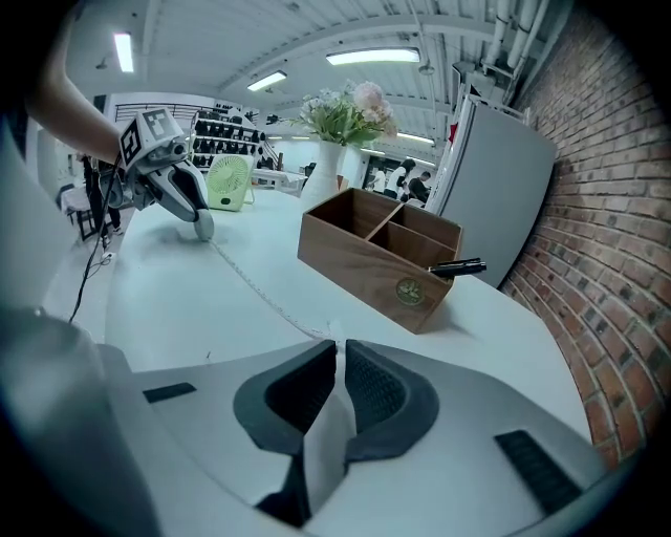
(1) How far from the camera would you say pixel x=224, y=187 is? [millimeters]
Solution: ~347 mm.
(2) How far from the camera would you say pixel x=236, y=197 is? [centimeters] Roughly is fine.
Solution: ~36 cm.
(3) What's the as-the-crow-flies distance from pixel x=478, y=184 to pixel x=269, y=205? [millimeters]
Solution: ~945 mm.
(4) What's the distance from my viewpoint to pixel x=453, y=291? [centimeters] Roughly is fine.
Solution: ~28 cm.
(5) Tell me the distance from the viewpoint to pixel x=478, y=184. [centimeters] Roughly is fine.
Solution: ~58 cm.
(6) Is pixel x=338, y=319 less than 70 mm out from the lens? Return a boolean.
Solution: False
